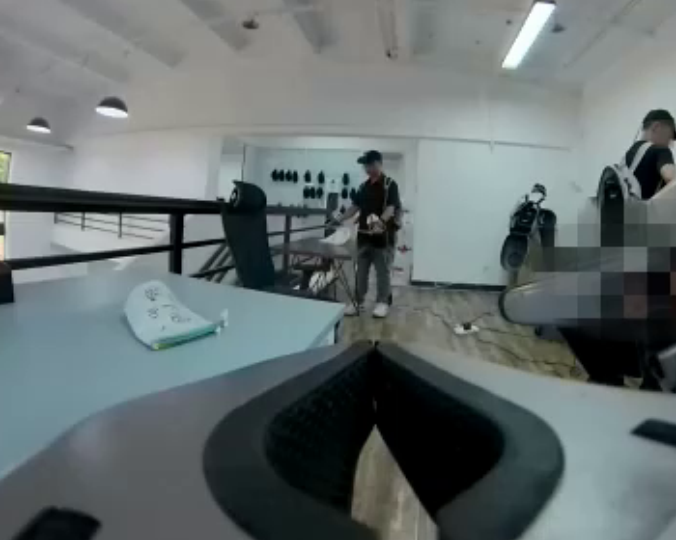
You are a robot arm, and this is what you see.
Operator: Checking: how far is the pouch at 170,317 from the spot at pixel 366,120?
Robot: Estimated: 4.16 m.
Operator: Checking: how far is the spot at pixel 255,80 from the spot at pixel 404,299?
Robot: Estimated: 4.21 m.
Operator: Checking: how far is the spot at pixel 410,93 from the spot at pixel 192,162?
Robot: Estimated: 3.90 m.
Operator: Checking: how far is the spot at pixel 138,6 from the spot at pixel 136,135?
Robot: Estimated: 2.59 m.
